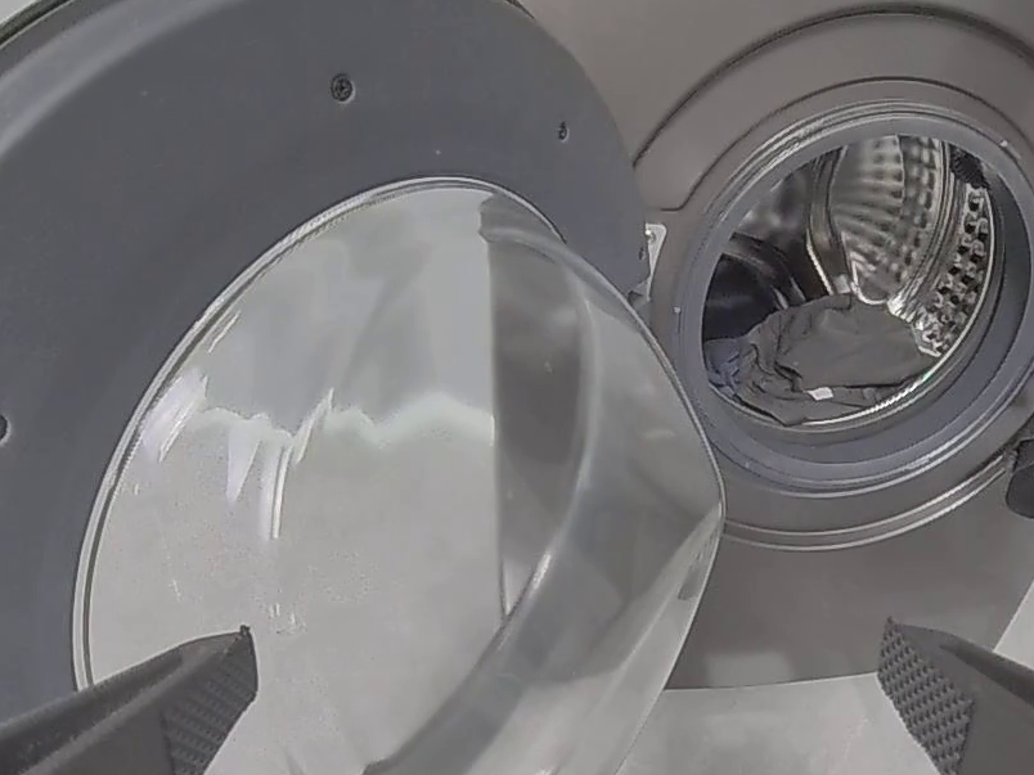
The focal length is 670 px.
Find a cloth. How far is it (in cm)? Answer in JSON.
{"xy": [825, 356], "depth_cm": 60.7}
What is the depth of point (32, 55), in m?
0.119
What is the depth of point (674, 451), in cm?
30.1
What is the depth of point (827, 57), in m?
0.406
